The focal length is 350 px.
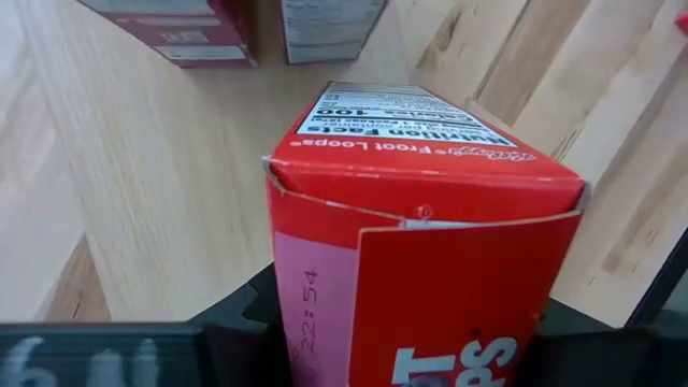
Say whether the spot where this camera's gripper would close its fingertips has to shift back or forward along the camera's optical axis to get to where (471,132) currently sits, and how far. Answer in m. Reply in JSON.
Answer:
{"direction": "back", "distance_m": 0.034}

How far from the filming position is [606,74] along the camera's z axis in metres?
0.268

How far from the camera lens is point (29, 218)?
225 millimetres

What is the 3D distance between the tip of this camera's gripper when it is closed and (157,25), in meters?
0.109

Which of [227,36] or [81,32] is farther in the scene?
[81,32]

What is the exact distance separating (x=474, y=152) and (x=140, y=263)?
0.657 ft

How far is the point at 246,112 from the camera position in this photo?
196mm

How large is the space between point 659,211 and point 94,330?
0.382 metres

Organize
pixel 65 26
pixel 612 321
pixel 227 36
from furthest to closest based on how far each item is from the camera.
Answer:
pixel 612 321, pixel 65 26, pixel 227 36

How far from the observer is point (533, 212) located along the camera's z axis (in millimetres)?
51

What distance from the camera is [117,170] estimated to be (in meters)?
0.190

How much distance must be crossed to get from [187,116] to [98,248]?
90 mm

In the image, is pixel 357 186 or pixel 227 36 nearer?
pixel 357 186

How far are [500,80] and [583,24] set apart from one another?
79 millimetres

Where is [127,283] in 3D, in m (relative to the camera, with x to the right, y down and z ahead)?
(-0.125, 0.050, 0.197)

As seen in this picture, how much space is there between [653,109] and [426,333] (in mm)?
337

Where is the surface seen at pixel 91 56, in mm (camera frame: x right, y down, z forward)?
(-135, -74, 182)

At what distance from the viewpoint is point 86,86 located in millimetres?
183

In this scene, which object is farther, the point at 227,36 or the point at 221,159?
the point at 221,159

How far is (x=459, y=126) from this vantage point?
0.082 metres

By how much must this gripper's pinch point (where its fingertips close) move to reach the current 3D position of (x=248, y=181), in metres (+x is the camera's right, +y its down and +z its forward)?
(-0.066, -0.028, 0.090)

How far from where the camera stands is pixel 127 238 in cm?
19.4

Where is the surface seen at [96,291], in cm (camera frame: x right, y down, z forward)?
(-17.1, 6.6, 23.6)

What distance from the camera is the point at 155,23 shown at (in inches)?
4.60

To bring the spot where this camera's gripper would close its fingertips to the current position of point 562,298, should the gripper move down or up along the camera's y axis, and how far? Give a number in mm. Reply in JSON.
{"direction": "down", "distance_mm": 65}

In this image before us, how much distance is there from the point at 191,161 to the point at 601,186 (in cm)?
30.4

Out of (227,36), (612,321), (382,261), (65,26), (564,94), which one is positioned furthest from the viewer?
(612,321)
